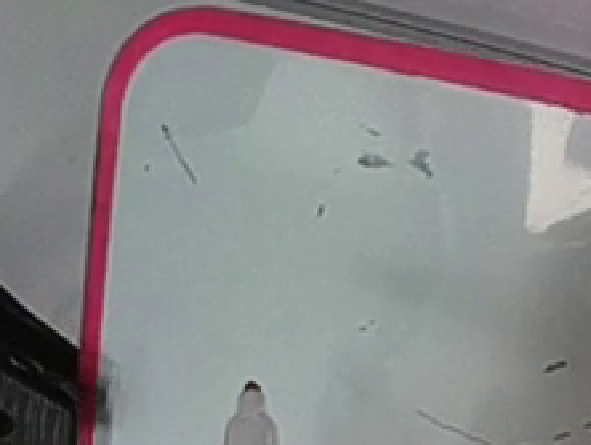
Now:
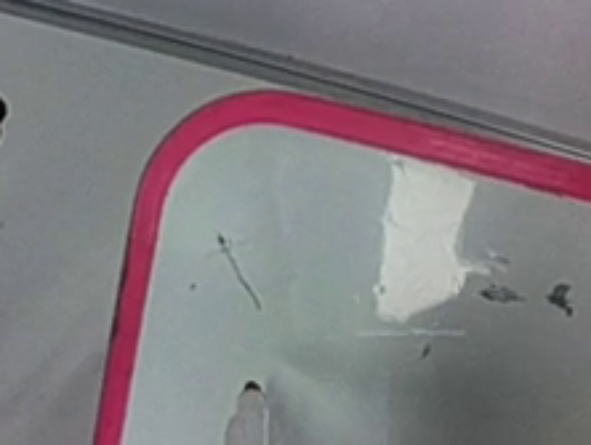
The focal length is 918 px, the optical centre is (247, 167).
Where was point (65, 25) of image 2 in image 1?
out of view
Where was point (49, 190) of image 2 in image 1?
hidden
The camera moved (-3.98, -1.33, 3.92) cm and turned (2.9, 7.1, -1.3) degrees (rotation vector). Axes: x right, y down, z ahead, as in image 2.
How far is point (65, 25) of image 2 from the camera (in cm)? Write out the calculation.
In image 1: out of view, so can't triangulate
Depth by eye ~ 68.3 cm
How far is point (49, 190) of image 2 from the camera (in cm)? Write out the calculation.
In image 1: hidden, so can't triangulate
Depth by eye ~ 53.2 cm
